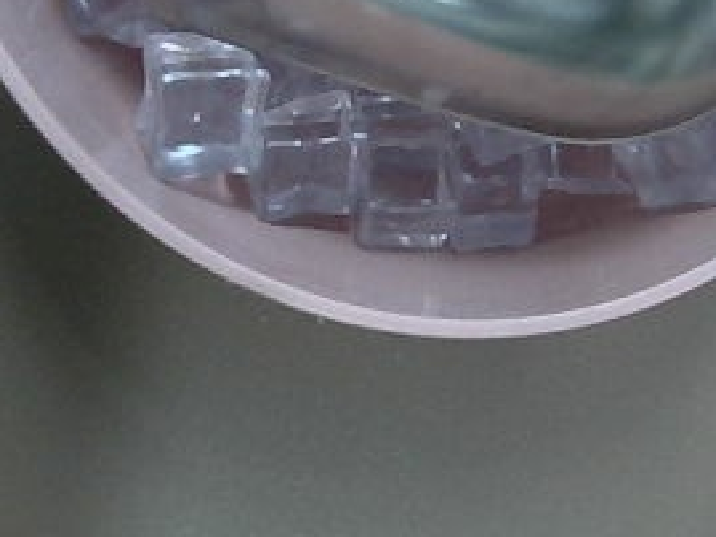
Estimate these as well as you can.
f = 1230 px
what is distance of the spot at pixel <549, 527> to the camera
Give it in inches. 13.0 in.
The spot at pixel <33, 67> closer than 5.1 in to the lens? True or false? False.
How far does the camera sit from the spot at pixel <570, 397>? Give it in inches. 13.0 in.
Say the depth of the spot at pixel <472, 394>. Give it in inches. 12.9 in.
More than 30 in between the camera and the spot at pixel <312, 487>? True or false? False.
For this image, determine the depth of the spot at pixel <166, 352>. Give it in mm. 324 mm.
